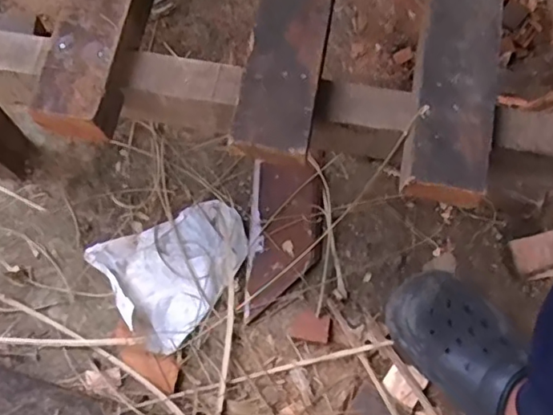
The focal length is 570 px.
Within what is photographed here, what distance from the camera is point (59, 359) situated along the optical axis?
2.215 feet

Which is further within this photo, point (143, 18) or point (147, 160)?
point (147, 160)

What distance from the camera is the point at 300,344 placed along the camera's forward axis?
68.4cm

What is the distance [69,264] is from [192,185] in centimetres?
18.2

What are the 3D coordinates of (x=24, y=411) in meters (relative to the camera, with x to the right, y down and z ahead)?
(-0.276, 0.223, 0.624)

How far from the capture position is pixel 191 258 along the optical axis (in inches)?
27.93

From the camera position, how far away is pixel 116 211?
72.4 centimetres

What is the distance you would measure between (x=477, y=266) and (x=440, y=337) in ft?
0.450

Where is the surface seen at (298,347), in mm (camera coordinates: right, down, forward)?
(26, 168, 683)

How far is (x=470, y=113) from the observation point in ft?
1.417

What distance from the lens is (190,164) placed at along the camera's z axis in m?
0.753

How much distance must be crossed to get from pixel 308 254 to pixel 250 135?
0.310 meters

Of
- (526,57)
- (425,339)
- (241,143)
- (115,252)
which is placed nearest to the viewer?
(241,143)

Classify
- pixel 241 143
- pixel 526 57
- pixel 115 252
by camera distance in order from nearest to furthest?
pixel 241 143
pixel 115 252
pixel 526 57

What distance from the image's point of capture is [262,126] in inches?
16.90

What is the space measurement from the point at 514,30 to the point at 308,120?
53.1 centimetres

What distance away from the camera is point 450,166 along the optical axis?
1.375 ft

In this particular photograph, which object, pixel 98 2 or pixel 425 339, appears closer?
pixel 98 2

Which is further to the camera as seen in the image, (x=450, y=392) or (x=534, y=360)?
(x=450, y=392)

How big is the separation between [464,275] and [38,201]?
0.546 metres

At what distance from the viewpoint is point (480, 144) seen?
0.425 m

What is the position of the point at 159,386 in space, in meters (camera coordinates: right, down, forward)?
(-0.135, 0.207, 0.659)

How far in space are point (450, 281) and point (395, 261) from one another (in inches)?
3.10
